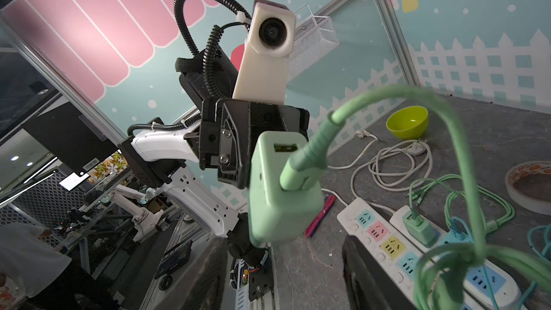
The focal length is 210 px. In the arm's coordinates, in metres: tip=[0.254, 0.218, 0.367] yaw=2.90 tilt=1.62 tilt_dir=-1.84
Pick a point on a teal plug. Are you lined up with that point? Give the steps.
Teal plug: at (457, 234)
Going straight down, the gripper lands: below the image
Error right in the image ≈ 0.130 m
Error up in the image ≈ 0.160 m
Image right, in the arm's axes = (cos(yaw), sin(yaw)) = (cos(2.90), sin(2.90)) = (-0.971, 0.239)
Image up, in the arm's axes = (-sin(yaw), cos(yaw)) = (-0.239, -0.971)
Move = error right · image right + error up · image up = 0.130 · (-0.971, 0.239) + 0.160 · (-0.239, -0.971) = (-0.164, -0.124) m
New position = tip + move = (0.254, 0.218) + (-0.164, -0.124) = (0.090, 0.094) m
Distance to move = √((-0.164)² + (-0.124)²) = 0.206 m
Lined up (within 0.02 m)? 0.206 ≥ 0.02, so no
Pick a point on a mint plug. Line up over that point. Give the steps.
Mint plug: at (418, 227)
Going straight down, the gripper lands: below the image
Error right in the image ≈ 0.092 m
Error up in the image ≈ 0.197 m
Image right, in the arm's axes = (cos(yaw), sin(yaw)) = (cos(2.90), sin(2.90)) = (-0.971, 0.239)
Image up, in the arm's axes = (-sin(yaw), cos(yaw)) = (-0.239, -0.971)
Move = error right · image right + error up · image up = 0.092 · (-0.971, 0.239) + 0.197 · (-0.239, -0.971) = (-0.136, -0.169) m
New position = tip + move = (0.254, 0.218) + (-0.136, -0.169) = (0.118, 0.049) m
Distance to move = √((-0.136)² + (-0.169)²) = 0.217 m
Lined up before moving (within 0.02 m)? 0.217 ≥ 0.02, so no
